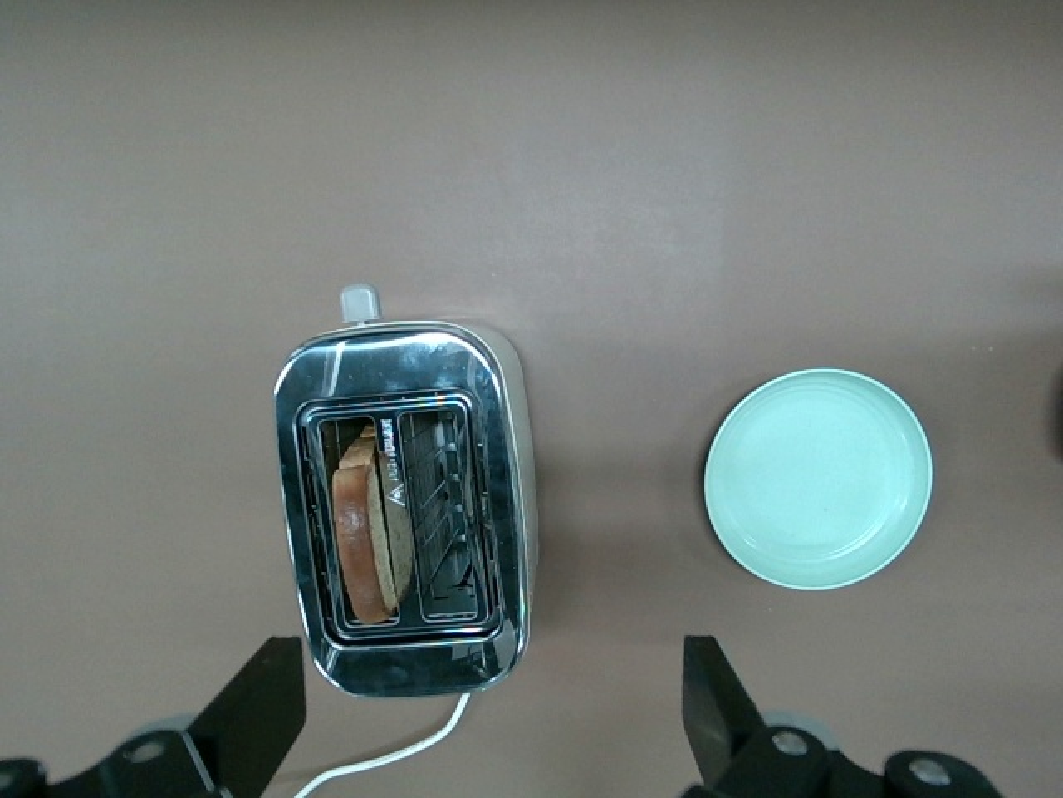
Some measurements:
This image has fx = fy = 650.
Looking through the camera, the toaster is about 0.41 m away.
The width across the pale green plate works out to 0.20 m.
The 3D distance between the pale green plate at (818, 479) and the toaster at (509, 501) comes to 0.32 m.
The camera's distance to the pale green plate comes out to 0.58 m.
